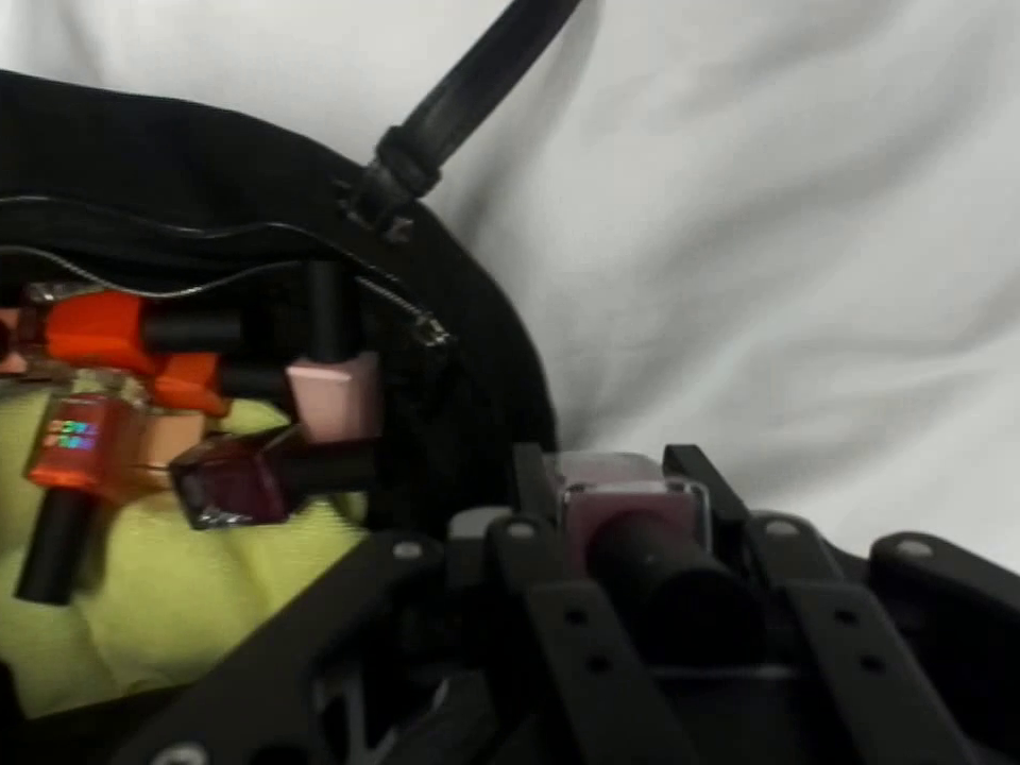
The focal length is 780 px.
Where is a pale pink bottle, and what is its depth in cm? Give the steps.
Position in the image: (336, 396)
Endpoints: (324, 260), (338, 440)
Size in the image = √((338 − 324)² + (440 − 260)²) = 181 px
Real size ≈ 6.1 cm
Depth = focal length × real size ÷ size in the image = 780 × 6.1 ÷ 181 = 26.3 cm
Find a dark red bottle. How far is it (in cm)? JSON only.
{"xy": [233, 482], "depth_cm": 25.8}
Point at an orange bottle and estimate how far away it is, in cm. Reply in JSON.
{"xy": [95, 328], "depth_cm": 26.2}
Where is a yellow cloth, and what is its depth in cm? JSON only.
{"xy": [174, 595], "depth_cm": 27.0}
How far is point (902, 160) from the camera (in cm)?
27.7
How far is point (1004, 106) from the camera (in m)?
0.269
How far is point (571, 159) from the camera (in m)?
0.291
